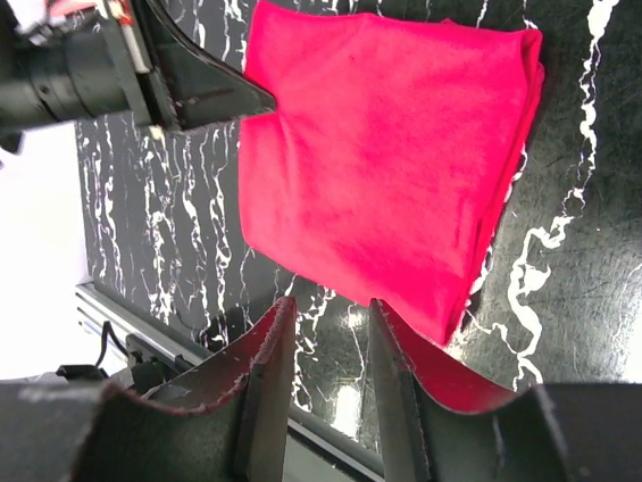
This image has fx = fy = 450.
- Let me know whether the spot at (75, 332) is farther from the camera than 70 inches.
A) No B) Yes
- A
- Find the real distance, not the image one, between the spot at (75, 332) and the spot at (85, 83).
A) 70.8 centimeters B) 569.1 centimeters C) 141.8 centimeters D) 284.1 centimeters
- A
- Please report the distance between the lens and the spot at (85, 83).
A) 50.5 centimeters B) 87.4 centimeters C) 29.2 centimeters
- C
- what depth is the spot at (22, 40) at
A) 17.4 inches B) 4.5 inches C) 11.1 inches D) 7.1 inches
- C
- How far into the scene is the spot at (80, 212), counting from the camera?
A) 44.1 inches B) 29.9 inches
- B
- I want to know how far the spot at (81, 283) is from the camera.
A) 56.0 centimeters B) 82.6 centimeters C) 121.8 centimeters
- B
